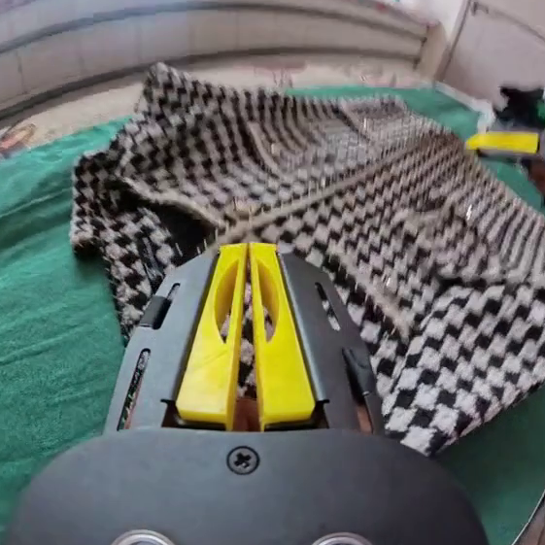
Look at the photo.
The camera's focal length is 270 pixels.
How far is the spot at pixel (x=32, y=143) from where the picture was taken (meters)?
approximately 0.400 meters

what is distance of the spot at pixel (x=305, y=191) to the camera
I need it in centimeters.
approximately 36.6 centimeters

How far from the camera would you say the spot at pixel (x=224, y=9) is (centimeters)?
approximately 93.3 centimeters

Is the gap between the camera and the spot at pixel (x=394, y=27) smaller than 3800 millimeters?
yes

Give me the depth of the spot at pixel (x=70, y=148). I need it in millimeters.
approximately 369 millimeters

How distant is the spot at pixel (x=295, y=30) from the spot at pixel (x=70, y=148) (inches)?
approximately 62.7 inches

